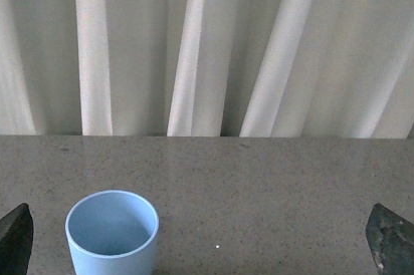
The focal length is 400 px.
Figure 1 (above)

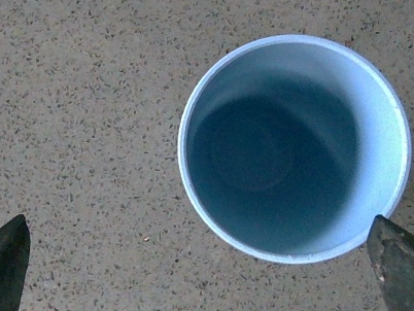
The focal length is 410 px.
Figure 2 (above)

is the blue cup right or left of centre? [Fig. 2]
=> right
